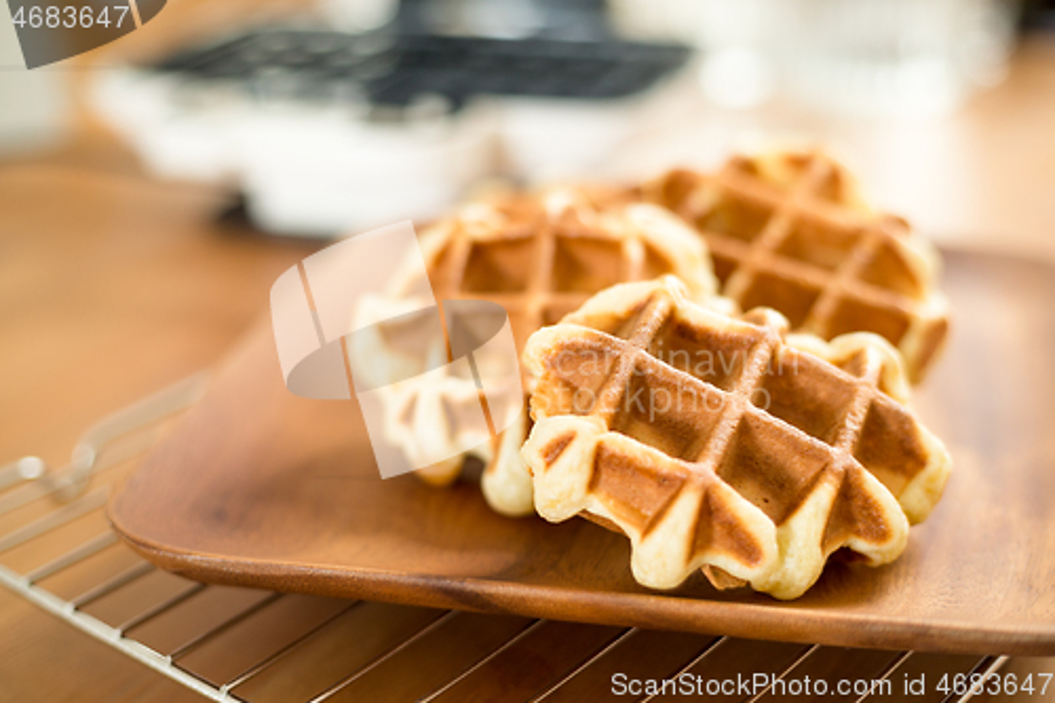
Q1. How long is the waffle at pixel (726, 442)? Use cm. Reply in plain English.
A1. Roughly 10.0 cm at its longest.

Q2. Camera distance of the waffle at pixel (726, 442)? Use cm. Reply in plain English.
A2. 29.5 cm.

